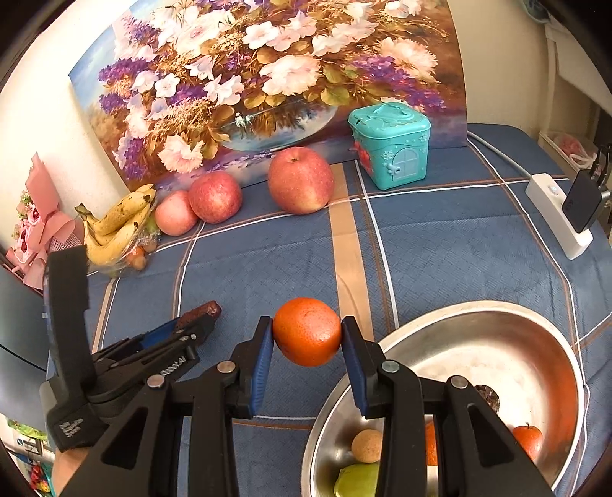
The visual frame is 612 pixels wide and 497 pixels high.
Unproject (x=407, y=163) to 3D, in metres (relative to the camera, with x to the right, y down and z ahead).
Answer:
(0.117, -0.114, 0.233)

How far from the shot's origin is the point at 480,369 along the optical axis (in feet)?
0.444

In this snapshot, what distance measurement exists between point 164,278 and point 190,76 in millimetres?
292

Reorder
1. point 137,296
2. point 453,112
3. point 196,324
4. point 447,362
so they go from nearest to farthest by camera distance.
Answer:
point 447,362 < point 196,324 < point 453,112 < point 137,296

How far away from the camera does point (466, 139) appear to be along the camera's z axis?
26.1 centimetres

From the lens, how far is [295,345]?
10.2 cm

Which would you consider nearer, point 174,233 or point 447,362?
point 447,362

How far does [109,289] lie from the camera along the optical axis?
0.340 m

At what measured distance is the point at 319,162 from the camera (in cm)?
24.2

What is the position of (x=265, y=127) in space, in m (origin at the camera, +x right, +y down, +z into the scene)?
(-0.055, -0.186, 0.283)

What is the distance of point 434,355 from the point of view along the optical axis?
15.3 cm

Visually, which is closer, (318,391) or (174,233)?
(318,391)

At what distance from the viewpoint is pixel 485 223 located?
0.195 meters

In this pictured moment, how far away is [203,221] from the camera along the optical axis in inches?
13.47

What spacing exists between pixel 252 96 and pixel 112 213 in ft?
0.956

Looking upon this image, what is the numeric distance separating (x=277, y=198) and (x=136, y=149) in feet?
0.927

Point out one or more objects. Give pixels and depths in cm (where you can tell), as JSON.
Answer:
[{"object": "green fruit", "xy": [358, 482]}, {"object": "dark date", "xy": [488, 396]}, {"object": "brown round fruit", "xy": [366, 445], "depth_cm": 12.0}, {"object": "steel bowl", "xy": [536, 337]}, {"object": "white power strip", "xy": [557, 218]}]

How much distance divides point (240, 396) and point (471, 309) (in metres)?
0.159
